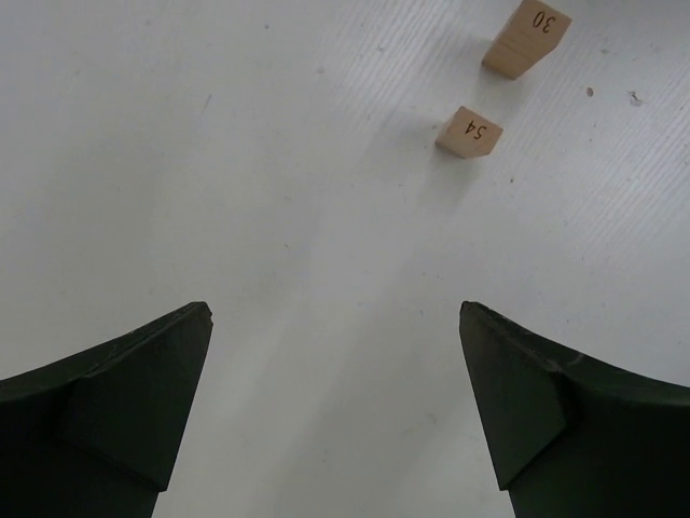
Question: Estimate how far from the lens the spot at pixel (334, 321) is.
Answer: around 31.6 cm

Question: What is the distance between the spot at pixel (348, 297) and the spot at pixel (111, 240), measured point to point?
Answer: around 18.8 cm

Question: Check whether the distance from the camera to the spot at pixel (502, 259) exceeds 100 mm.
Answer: yep

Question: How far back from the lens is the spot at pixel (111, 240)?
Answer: around 32.2 cm

